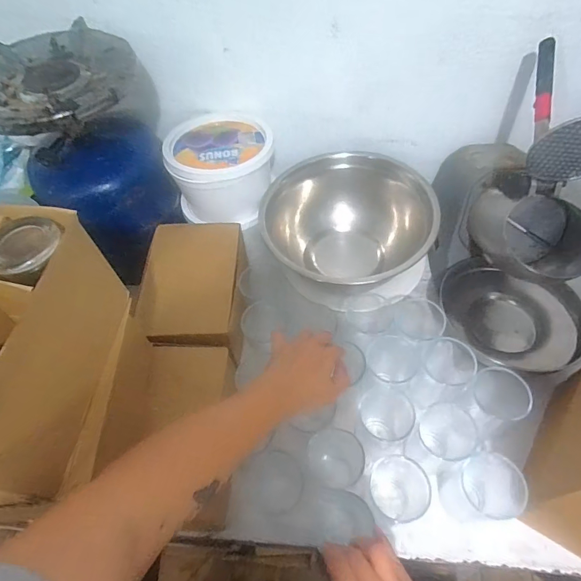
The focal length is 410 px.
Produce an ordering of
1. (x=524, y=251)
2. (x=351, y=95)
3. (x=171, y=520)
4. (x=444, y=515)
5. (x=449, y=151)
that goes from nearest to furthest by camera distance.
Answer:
(x=171, y=520) → (x=444, y=515) → (x=524, y=251) → (x=351, y=95) → (x=449, y=151)

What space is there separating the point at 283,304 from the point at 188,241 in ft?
0.616

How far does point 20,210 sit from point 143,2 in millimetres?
415

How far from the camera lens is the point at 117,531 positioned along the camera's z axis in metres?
0.246

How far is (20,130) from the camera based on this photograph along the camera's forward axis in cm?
46.0

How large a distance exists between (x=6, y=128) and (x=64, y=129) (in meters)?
0.100

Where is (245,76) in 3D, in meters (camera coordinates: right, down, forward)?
(-0.070, -0.335, 0.636)

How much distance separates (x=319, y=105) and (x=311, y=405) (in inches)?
18.89

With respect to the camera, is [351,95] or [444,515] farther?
[351,95]

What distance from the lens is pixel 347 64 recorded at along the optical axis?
2.035 ft

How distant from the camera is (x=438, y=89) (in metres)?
0.654

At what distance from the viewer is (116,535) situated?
0.244 metres

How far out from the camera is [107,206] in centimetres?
60.0

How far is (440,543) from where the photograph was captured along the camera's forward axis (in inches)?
19.89

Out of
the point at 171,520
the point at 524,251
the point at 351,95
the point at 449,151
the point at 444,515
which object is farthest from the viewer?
the point at 449,151

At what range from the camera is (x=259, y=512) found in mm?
518

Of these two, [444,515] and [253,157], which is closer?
[444,515]

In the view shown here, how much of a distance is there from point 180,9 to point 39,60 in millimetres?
208

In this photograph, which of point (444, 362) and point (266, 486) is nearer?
point (266, 486)

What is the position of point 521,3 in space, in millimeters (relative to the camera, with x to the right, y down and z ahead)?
(313, -388, 549)

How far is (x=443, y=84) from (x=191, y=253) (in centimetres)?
48.6

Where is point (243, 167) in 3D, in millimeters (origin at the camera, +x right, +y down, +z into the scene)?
(-71, -186, 614)

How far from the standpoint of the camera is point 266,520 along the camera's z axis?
514 millimetres
